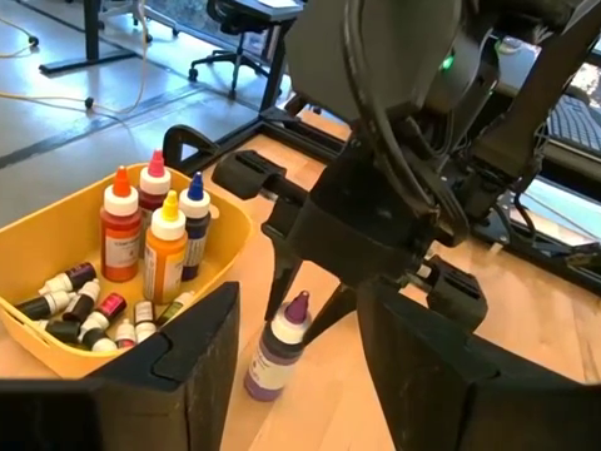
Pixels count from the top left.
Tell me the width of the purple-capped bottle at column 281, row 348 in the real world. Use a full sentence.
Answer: The width of the purple-capped bottle at column 281, row 348 is 3.1cm.
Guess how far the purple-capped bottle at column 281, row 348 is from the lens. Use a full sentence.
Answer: The distance between the lens and the purple-capped bottle at column 281, row 348 is 29.2cm.
